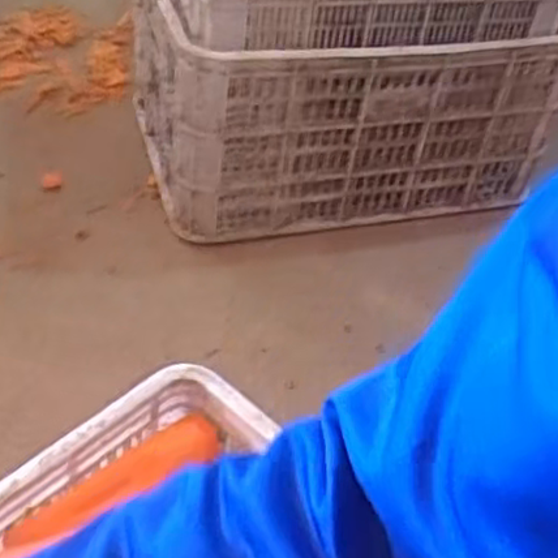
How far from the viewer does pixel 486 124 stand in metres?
1.253

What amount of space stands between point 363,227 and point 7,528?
2.537 ft

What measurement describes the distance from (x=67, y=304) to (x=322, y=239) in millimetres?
382

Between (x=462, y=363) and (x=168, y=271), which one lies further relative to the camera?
(x=168, y=271)

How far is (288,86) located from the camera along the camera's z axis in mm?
1087

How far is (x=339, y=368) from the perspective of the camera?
46.69 inches

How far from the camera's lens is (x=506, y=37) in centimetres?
116.3

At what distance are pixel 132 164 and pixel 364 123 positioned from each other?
42.1 cm

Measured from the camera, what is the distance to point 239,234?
1.265 metres

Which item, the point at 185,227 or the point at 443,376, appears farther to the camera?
the point at 185,227

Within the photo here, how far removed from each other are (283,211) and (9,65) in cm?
63.7

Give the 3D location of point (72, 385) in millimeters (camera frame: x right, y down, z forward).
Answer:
(-254, 129, 1100)

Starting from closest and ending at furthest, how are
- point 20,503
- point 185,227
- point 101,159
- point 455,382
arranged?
1. point 455,382
2. point 20,503
3. point 185,227
4. point 101,159

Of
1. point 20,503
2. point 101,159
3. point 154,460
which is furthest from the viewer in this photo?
point 101,159

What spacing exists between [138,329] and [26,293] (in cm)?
15.8

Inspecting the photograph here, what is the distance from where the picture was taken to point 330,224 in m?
1.310

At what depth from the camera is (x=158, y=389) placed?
751 mm

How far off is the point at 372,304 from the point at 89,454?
0.618 metres

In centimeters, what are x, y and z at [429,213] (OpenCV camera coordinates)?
(23.9, -10.5, 136.7)

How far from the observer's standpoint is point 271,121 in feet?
3.713

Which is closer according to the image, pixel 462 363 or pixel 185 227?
pixel 462 363

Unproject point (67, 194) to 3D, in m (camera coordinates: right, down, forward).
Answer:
(-0.321, -0.129, 1.324)

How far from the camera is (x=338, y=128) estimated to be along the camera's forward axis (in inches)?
46.44
